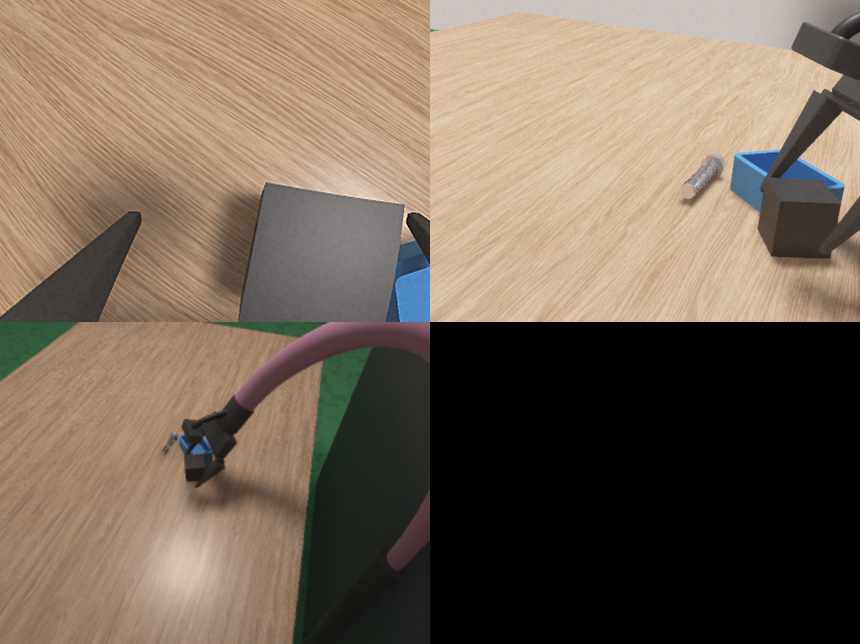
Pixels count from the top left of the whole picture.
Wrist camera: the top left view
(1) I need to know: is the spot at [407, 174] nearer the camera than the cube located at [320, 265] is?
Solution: No
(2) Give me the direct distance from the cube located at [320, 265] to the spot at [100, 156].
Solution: As the crow flies, the cube located at [320, 265] to the spot at [100, 156] is 12.3 centimeters.
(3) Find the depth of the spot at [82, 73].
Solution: The distance between the lens and the spot at [82, 73] is 18.1 centimeters.
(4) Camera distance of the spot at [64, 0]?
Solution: The distance between the lens and the spot at [64, 0] is 19.5 centimeters.
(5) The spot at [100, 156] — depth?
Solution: The camera is separated from the spot at [100, 156] by 17.0 centimeters.
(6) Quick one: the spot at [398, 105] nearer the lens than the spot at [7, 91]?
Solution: Yes
